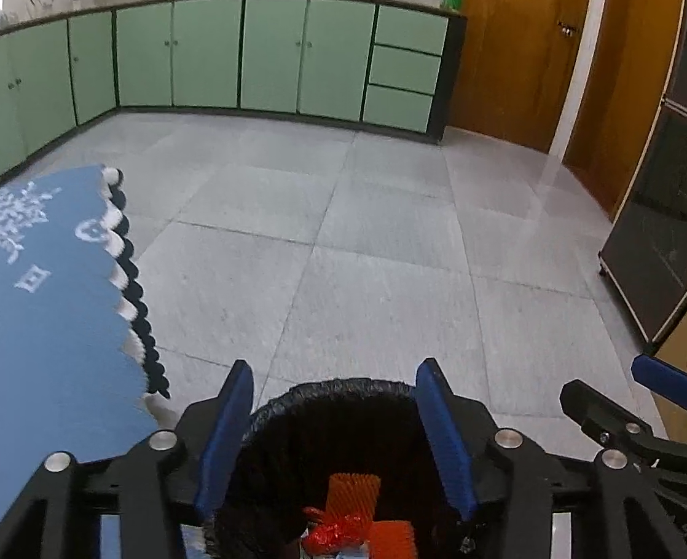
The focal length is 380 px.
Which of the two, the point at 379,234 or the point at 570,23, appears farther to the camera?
the point at 570,23

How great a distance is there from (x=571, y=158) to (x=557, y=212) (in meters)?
1.024

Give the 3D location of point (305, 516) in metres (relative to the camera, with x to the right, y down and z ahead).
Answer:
(-0.053, 0.346, 0.468)

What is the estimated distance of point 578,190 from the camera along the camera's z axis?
189.5 centimetres

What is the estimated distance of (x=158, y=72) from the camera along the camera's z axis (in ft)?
6.127

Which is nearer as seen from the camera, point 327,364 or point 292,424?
point 292,424

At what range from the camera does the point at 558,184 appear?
6.211 feet

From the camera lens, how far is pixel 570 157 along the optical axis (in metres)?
2.226

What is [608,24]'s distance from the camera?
157.9 cm

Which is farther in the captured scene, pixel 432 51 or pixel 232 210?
pixel 432 51

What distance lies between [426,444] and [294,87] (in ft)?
6.452

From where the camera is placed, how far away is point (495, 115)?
2.292 m

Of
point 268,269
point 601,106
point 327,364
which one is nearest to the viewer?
point 327,364

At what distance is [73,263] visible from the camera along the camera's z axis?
0.222m

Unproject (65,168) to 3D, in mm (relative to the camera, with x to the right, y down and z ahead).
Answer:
(-1332, -526, 1387)

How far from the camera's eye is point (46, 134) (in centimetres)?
145.3

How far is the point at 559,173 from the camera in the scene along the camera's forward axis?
204.8 centimetres

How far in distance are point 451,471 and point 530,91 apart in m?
2.770

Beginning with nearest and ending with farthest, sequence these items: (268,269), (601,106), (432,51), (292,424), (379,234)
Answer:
(292,424)
(268,269)
(379,234)
(432,51)
(601,106)

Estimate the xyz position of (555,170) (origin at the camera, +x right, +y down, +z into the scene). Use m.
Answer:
(1.374, -0.689, 2.080)

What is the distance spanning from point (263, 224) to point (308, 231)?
150 mm

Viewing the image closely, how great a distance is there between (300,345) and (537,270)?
86.0 centimetres

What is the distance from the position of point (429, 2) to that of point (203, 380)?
95.07 inches
